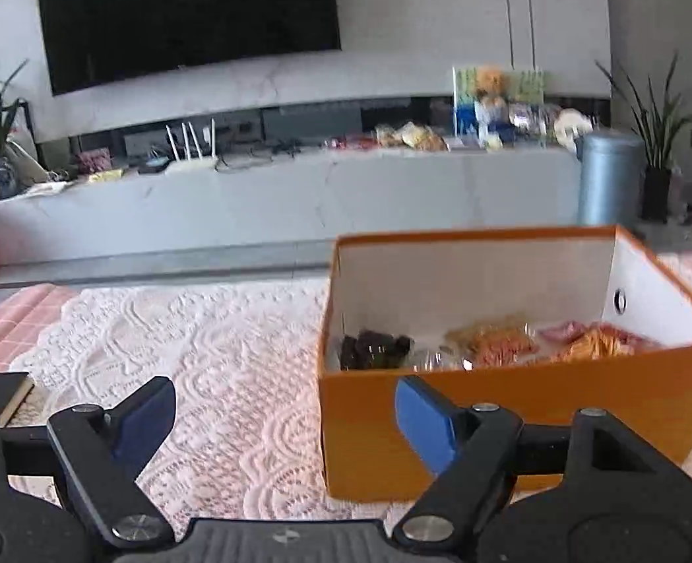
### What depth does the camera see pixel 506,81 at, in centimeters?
From the viewpoint of this photo, pixel 506,81 is 176 cm away.

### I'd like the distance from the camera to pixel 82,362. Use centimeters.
Looking through the camera, pixel 82,362 is about 47 cm away.

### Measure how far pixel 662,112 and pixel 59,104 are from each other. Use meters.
The real-world distance between pixel 662,112 and pixel 59,104 is approximately 2.68 m.

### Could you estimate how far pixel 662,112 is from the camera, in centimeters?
From where the picture was taken, pixel 662,112 is about 180 cm away.

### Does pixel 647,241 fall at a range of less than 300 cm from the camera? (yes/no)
Yes

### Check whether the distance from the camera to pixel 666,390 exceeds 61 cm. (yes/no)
No

